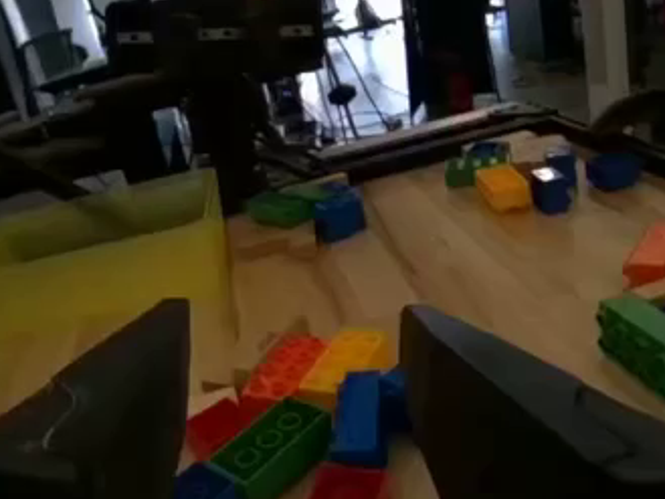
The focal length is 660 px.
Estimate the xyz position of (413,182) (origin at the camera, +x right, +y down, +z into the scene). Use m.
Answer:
(0.085, -0.074, 0.733)

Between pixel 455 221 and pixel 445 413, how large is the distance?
0.536m

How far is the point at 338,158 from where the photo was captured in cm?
83.0

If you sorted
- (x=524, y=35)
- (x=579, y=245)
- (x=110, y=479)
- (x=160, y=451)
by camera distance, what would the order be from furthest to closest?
(x=524, y=35)
(x=579, y=245)
(x=160, y=451)
(x=110, y=479)

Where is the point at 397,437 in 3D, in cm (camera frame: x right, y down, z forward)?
(3.2, 9.9, 36.3)

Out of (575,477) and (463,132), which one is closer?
(575,477)

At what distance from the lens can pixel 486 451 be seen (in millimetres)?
82

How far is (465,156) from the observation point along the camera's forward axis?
2.377ft

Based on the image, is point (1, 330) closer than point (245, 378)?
No

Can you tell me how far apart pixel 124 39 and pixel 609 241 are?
1.384 feet

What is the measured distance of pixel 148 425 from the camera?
77mm

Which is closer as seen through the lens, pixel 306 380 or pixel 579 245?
pixel 306 380

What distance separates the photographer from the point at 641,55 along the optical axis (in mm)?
3270

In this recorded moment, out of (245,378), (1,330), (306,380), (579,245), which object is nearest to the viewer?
(306,380)

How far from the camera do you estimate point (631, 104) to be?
0.700 metres

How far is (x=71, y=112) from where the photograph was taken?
3.643 ft

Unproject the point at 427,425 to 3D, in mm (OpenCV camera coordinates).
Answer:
(13, 25, 99)

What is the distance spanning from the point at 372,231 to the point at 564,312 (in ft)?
0.717

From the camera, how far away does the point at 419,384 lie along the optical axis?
0.330ft

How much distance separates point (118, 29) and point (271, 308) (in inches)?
10.67

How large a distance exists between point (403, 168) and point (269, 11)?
287 millimetres

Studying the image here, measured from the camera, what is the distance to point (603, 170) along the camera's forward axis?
610 millimetres
